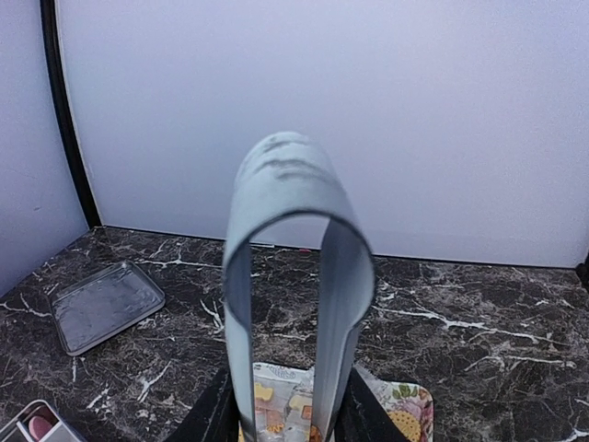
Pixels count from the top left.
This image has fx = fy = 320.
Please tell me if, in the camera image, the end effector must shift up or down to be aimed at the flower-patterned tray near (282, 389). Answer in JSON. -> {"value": "down"}
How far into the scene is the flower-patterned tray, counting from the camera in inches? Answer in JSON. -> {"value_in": 12.0}
